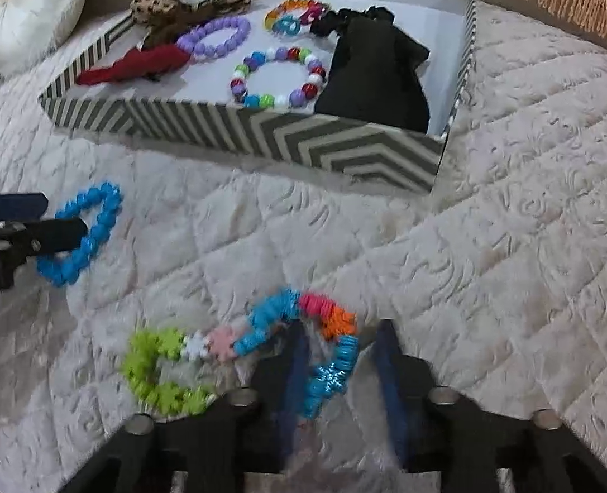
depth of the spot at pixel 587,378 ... 0.095 m
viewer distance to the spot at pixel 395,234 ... 0.143 m
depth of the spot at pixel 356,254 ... 0.141 m
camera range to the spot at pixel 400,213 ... 0.148 m
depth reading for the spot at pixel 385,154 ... 0.138 m
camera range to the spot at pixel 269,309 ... 0.125 m
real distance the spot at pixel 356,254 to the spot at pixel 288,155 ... 0.060 m
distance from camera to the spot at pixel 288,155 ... 0.164 m
